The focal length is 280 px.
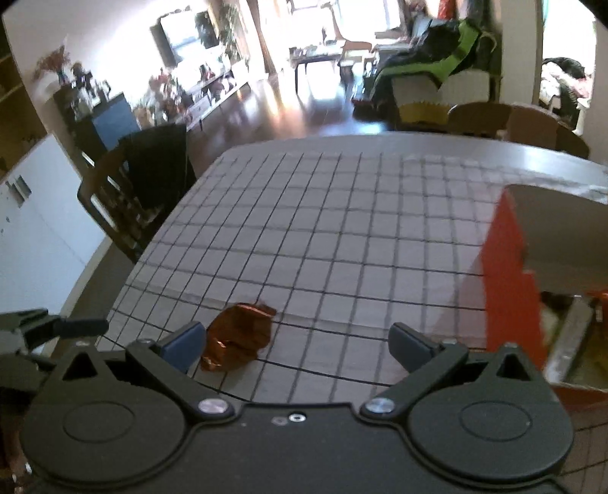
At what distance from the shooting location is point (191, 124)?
103.79 inches

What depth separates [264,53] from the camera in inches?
145.57

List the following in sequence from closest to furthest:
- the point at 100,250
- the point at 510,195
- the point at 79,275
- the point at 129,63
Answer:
the point at 510,195, the point at 79,275, the point at 100,250, the point at 129,63

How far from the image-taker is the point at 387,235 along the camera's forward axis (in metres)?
0.364

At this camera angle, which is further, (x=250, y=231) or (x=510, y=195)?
(x=250, y=231)

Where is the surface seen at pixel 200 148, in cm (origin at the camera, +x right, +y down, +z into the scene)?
(-100.5, -110.4, 259.8)

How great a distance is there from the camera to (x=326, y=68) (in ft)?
10.754

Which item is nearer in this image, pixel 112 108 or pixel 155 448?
pixel 155 448

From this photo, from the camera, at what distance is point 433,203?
0.382 meters

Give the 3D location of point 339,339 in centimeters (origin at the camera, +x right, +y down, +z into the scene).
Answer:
(4.1, 8.6, 28.6)

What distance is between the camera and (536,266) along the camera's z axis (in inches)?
10.45

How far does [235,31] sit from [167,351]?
4.744 metres

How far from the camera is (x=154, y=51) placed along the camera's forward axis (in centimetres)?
222.7

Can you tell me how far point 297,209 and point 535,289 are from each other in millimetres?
346

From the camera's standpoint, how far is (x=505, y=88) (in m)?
1.327

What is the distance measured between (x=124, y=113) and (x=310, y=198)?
2185 millimetres

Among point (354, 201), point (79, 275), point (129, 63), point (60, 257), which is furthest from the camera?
point (129, 63)

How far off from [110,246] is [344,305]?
2155 millimetres

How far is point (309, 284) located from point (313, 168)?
9.83 inches

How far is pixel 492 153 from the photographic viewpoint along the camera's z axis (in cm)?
43.7

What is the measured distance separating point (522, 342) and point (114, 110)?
248.1cm

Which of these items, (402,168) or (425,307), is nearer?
(425,307)

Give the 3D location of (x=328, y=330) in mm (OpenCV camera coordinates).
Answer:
(31, 78, 296)
